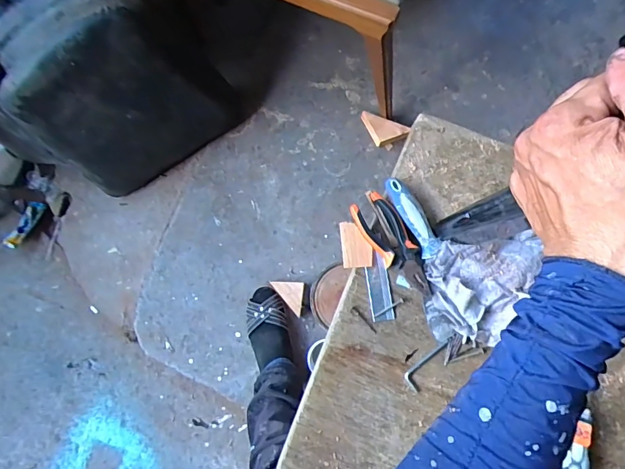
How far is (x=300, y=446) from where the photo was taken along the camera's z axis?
0.555 meters

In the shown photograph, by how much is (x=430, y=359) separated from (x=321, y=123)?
0.748m

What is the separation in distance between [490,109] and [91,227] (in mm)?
1166

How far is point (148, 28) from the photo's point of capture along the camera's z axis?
89.4 cm

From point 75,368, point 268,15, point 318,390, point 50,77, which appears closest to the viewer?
point 318,390

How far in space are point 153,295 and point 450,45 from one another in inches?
42.43

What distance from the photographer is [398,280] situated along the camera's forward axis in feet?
1.935

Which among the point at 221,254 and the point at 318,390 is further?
the point at 221,254

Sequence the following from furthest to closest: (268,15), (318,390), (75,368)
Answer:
(75,368) → (268,15) → (318,390)

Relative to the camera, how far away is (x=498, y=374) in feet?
0.738

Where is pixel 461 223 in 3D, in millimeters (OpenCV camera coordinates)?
(207, -15, 580)

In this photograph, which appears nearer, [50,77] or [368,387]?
[368,387]

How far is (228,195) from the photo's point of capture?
3.706 ft

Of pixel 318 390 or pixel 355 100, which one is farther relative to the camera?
pixel 355 100

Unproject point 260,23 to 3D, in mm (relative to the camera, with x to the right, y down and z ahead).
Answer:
(-138, -553, 1099)

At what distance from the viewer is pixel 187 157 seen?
3.842ft

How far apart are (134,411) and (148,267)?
43.4 cm

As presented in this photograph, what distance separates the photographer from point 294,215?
1111 mm

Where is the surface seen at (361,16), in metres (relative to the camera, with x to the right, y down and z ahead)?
(0.092, -0.404, 0.779)

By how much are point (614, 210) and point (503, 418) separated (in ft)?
0.384

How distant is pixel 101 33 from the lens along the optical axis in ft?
2.758

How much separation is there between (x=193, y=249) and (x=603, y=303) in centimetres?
101.7

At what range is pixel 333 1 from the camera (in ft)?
2.567
